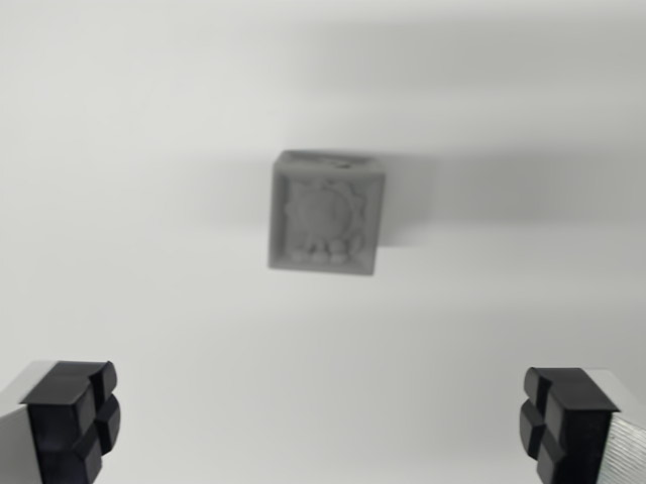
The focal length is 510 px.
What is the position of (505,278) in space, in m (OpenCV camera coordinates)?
(0.106, 0.021, 0.312)

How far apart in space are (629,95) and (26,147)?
336mm

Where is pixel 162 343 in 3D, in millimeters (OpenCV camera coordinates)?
(-107, 64, 327)

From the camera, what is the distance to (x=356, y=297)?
31.7 cm

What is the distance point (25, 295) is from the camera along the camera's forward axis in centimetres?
31.9

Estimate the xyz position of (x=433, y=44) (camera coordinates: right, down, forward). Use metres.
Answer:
(0.055, -0.106, 0.274)

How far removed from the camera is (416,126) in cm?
28.6

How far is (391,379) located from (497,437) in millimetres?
84

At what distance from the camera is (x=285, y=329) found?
32.3 cm

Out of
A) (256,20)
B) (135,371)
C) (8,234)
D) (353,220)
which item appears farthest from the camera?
(135,371)

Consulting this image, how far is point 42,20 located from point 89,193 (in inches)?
3.69

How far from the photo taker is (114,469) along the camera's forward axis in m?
0.35

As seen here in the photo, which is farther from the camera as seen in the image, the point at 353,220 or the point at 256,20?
the point at 256,20

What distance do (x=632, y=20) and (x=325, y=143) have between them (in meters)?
0.17

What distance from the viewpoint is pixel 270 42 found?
0.28 m

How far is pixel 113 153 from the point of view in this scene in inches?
11.52

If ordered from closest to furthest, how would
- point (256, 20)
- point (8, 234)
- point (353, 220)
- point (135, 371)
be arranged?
point (353, 220) → point (256, 20) → point (8, 234) → point (135, 371)

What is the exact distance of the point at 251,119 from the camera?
286mm

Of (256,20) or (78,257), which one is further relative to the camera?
(78,257)

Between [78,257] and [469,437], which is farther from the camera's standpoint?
[469,437]

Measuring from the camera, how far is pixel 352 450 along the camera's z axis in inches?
13.73

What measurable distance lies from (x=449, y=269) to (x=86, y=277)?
22.2 cm

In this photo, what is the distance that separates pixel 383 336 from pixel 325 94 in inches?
5.97
